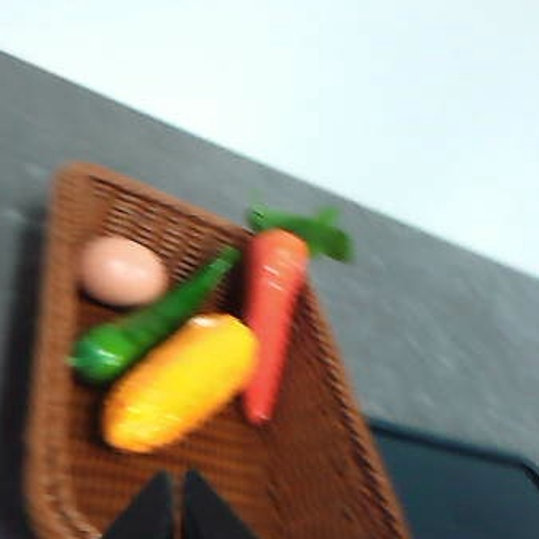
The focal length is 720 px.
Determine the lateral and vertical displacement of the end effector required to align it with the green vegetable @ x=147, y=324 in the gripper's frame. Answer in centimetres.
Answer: To center the green vegetable @ x=147, y=324 on the tool axis, the gripper moves 2 centimetres to the left and 8 centimetres down.
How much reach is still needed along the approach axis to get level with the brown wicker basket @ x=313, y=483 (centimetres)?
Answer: The brown wicker basket @ x=313, y=483 is 24 centimetres ahead.
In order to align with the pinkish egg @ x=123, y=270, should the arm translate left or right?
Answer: The pinkish egg @ x=123, y=270? left.
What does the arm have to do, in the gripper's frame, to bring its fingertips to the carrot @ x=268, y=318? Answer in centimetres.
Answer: The hand-frame displacement from the fingertips to the carrot @ x=268, y=318 is 6 centimetres to the right, 9 centimetres down and 33 centimetres forward.
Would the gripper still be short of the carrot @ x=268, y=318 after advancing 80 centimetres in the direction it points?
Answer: No
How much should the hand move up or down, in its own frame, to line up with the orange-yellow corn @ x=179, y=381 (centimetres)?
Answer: In the end effector's frame, the vertical correction needed to align with the orange-yellow corn @ x=179, y=381 is 9 centimetres down.
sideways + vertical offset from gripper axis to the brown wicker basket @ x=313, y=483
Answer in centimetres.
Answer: It's 7 centimetres to the right and 16 centimetres down in the gripper's frame.
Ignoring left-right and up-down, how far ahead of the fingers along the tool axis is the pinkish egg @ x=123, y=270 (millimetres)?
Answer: That'd be 321 millimetres.
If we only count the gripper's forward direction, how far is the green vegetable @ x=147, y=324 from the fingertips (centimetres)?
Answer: Roughly 29 centimetres ahead of the tips.
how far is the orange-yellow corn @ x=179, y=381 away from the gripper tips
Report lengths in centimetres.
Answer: 25 centimetres, roughly.
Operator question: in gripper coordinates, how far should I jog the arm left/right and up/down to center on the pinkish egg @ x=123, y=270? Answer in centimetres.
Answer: The in-plane displacement from the gripper axis to the pinkish egg @ x=123, y=270 amounts to 3 centimetres to the left and 6 centimetres down.
